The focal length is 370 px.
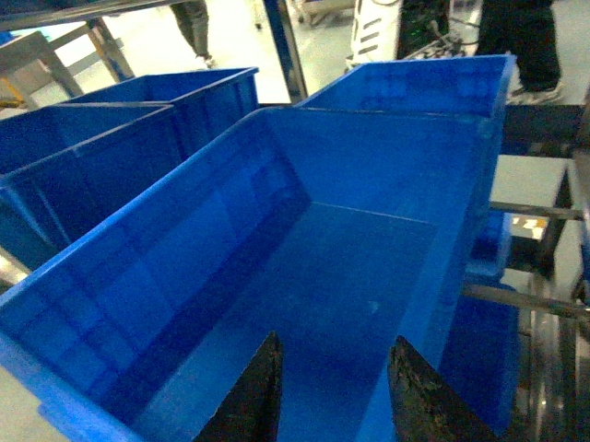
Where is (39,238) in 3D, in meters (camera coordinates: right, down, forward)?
(-0.339, 0.013, 0.478)

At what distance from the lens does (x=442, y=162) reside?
478mm

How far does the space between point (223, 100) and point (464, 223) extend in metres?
0.752

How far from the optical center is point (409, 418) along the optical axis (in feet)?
0.265

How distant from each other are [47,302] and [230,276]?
227mm

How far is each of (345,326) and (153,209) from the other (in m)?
0.252

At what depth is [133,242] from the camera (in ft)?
1.281

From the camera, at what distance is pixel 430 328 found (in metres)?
0.216

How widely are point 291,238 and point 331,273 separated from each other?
9.4cm

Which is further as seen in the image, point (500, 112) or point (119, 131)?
point (119, 131)

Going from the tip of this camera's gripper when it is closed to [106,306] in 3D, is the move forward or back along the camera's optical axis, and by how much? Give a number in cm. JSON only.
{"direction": "forward", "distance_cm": 27.4}

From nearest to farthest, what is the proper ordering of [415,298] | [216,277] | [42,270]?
[415,298], [42,270], [216,277]

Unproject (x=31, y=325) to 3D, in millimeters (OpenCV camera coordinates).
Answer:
(-232, 83, 318)

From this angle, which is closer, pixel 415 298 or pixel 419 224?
pixel 415 298

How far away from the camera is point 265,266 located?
519 mm

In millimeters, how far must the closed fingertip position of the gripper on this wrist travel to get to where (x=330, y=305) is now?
356

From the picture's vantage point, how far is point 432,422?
2.76 inches

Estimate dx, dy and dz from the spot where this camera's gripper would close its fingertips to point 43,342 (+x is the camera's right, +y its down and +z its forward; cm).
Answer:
(-23.7, 7.8, 22.7)

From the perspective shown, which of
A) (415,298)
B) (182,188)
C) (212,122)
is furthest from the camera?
(212,122)

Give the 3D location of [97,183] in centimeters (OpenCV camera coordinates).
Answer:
(-34.3, -7.7, 62.3)

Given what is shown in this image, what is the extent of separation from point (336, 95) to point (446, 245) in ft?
1.833

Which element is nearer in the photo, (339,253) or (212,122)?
(339,253)

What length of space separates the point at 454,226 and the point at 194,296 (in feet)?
1.102

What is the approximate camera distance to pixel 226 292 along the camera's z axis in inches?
19.38

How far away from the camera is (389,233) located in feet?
1.676

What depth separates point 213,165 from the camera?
0.474 m

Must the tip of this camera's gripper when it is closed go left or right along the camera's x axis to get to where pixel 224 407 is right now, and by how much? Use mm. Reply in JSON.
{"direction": "left", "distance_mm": 24}
